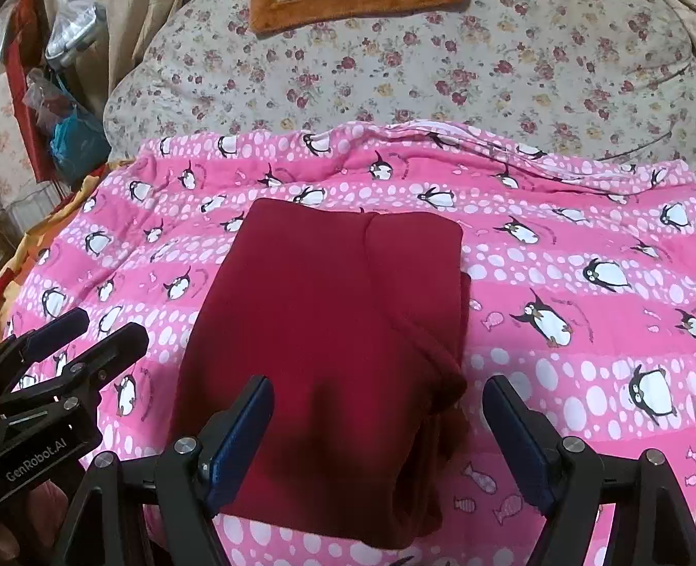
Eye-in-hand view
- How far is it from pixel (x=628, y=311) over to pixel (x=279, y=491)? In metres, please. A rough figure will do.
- Looks like 0.30 m.
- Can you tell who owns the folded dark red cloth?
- No, I can't tell from the photo who owns it.
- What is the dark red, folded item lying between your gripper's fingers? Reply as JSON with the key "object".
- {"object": "folded cloth or garment"}
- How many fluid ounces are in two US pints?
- There are 32 US fluid ounces in two US pints.
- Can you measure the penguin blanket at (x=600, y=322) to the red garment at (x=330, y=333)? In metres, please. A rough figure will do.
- Best guess: 0.22 m.
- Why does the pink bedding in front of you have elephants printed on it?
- The animals printed on the pink bedding are penguins, not elephants.
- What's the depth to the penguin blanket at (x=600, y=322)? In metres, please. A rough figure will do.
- Close to 0.20 m.
